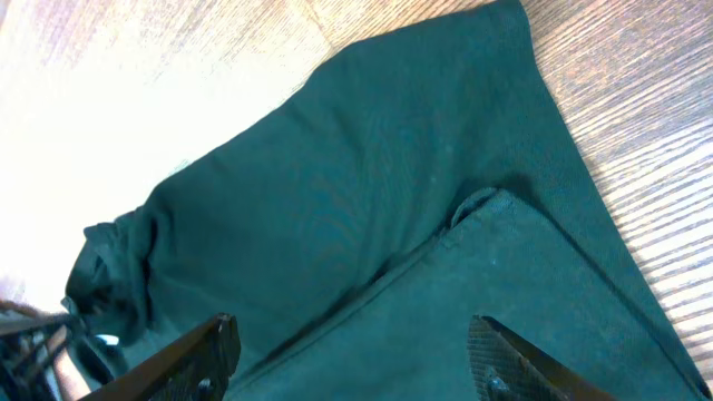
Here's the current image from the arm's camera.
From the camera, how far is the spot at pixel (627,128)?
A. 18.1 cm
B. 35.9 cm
A.

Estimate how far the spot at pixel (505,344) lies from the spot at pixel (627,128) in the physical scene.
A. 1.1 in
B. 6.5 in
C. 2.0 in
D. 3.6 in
B.

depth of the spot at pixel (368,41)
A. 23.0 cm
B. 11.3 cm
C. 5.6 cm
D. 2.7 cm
A.

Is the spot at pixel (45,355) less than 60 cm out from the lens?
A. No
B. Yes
B.

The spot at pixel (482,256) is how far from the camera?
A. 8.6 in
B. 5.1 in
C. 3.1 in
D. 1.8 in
A.

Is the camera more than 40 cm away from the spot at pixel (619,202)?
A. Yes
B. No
B.

